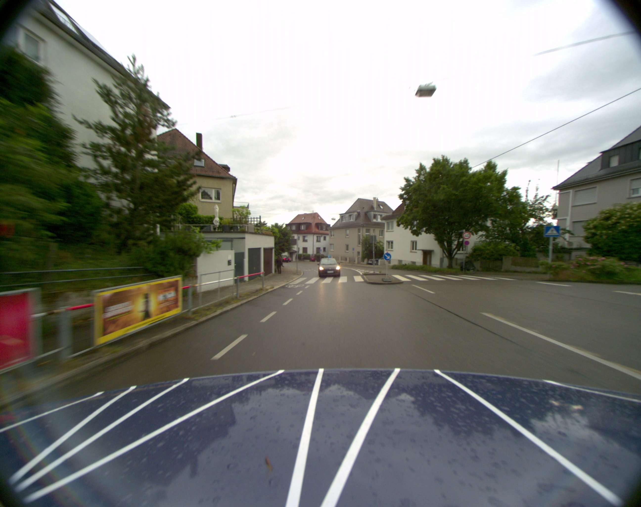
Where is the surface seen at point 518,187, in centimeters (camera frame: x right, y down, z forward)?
(1417, -496, 1619)

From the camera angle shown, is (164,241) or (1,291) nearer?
(1,291)

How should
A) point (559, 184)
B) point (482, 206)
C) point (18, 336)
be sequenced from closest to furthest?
1. point (18, 336)
2. point (482, 206)
3. point (559, 184)

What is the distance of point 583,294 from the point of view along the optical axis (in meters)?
8.04

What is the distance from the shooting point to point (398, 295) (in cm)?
875

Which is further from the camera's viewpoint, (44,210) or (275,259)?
(275,259)

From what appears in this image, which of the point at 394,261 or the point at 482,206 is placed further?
the point at 394,261

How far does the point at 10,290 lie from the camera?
4.25 m

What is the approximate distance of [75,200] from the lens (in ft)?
17.5

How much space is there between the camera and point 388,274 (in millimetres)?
17566

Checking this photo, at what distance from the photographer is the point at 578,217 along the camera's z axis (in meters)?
22.3

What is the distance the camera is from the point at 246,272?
535 inches

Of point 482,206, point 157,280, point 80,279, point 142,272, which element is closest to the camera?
point 80,279

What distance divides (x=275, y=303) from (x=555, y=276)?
48.7 ft

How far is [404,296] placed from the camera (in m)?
8.61

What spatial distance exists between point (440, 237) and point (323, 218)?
146 feet

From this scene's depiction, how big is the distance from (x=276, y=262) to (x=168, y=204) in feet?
47.1

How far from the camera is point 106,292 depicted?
558cm

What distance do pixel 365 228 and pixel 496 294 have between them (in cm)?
3507

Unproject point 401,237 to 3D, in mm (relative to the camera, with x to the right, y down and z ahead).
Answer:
(11701, -2785, 32949)

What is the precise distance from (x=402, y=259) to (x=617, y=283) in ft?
72.7

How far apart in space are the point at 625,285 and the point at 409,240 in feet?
69.6

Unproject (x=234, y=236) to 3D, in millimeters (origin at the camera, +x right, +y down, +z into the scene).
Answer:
(-5193, -1151, 13397)
